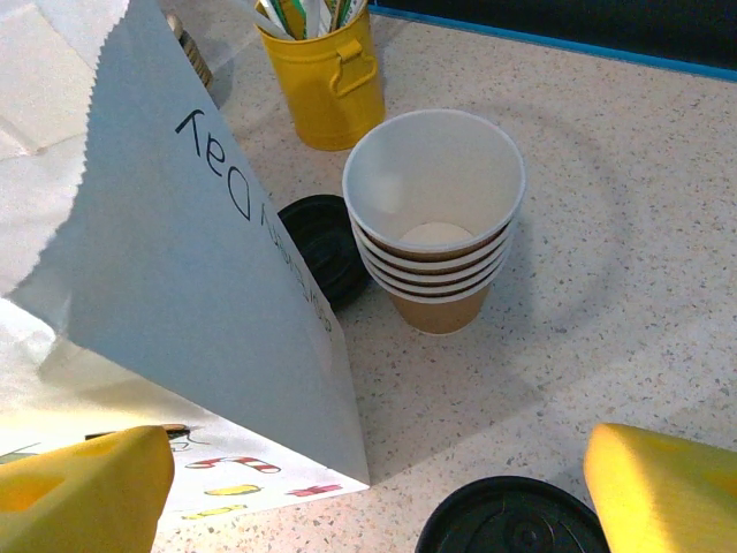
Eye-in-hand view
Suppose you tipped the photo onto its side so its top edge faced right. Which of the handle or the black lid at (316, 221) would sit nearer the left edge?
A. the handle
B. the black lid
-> B
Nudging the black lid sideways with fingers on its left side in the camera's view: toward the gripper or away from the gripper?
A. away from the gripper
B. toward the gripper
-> B
